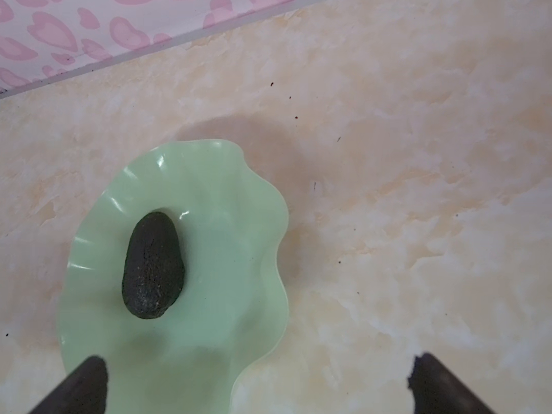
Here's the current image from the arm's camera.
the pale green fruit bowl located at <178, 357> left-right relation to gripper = Left
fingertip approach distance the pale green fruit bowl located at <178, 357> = 14.5 centimetres
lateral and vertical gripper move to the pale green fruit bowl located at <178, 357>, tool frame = 6.6 centimetres to the left / 18.6 centimetres down
